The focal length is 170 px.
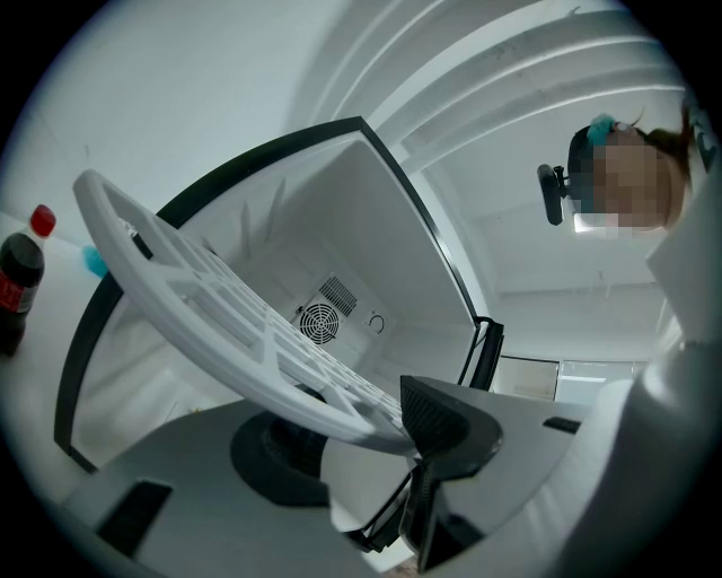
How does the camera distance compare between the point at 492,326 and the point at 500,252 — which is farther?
the point at 500,252

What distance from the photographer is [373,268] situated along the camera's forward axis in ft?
1.085

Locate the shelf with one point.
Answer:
(225, 316)

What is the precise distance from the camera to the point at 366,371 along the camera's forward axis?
0.384 metres

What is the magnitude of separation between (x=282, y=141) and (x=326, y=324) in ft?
0.993

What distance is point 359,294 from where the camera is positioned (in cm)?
38.9

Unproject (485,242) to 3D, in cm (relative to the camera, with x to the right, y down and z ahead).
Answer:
(156.2, -63.1, 184.0)

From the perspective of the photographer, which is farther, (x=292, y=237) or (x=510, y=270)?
(x=510, y=270)

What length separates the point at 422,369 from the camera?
306mm

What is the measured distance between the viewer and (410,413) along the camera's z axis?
0.081 m

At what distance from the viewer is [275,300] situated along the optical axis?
0.941ft

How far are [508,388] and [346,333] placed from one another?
12.751 feet

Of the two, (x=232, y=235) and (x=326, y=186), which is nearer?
(x=232, y=235)

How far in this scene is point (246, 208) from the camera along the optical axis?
0.113 meters

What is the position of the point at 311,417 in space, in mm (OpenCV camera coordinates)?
(-17, 41, 47)

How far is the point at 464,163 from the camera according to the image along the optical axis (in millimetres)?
1279

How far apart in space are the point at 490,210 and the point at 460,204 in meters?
0.335

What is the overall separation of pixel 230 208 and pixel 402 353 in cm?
38.1
